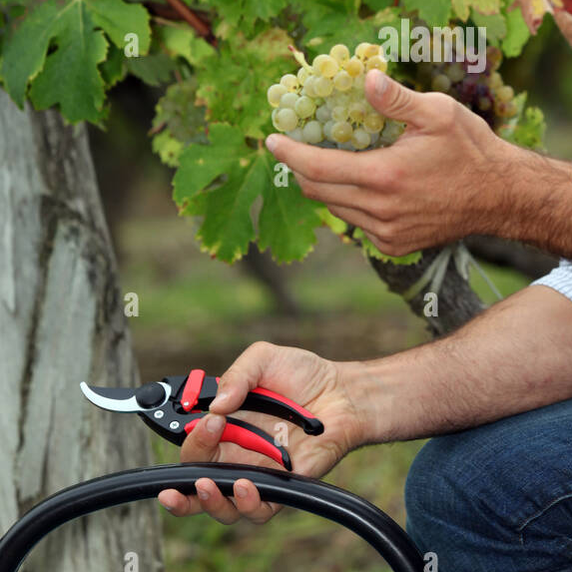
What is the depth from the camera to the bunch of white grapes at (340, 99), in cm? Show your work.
Edges: (273, 127), (403, 127)
True size parallel to the image plane ≈ 7.9 cm
Size in the image = 403 − 273 = 130 px
Focal length ≈ 3660 px
Depth = focal length × true size / size in the image = 3660 × 7.9 / 130 = 222.4 cm
